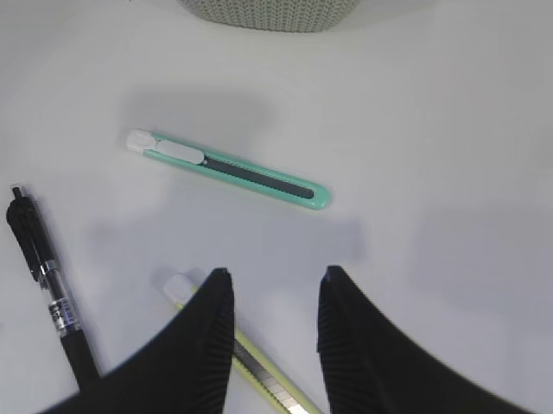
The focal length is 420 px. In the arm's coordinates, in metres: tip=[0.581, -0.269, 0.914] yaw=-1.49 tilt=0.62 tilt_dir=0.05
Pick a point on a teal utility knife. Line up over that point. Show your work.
Teal utility knife: at (188, 155)
Going straight down, the gripper lands at: (265, 276)
Gap right in the image ~ -0.047 m
Gap up in the image ~ 0.073 m
Image right, in the arm's axes = (cos(yaw), sin(yaw)) = (cos(-1.49), sin(-1.49)) = (0.081, -0.997)
Image up, in the arm's axes = (-sin(yaw), cos(yaw)) = (0.997, 0.081)
Move = gap right * image right + gap up * image up = -0.047 * (0.081, -0.997) + 0.073 * (0.997, 0.081) = (0.069, 0.053) m
Target = tip + move = (0.581, -0.269) + (0.069, 0.053) = (0.650, -0.216) m
Distance to move = sqrt(0.069**2 + 0.053**2) = 0.087 m
Lined up already (within 0.02 m)? 0.087 >= 0.02, so no
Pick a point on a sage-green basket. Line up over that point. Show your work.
Sage-green basket: at (263, 15)
Going straight down, the gripper lands at: (265, 276)
Gap right in the image ~ -0.001 m
Gap up in the image ~ 0.165 m
Image right, in the arm's axes = (cos(yaw), sin(yaw)) = (cos(-1.49), sin(-1.49)) = (0.081, -0.997)
Image up, in the arm's axes = (-sin(yaw), cos(yaw)) = (0.997, 0.081)
Move = gap right * image right + gap up * image up = -0.001 * (0.081, -0.997) + 0.165 * (0.997, 0.081) = (0.164, 0.014) m
Target = tip + move = (0.581, -0.269) + (0.164, 0.014) = (0.745, -0.255) m
Distance to move = sqrt(0.164**2 + 0.014**2) = 0.165 m
Lined up already (within 0.02 m)? 0.165 >= 0.02, so no
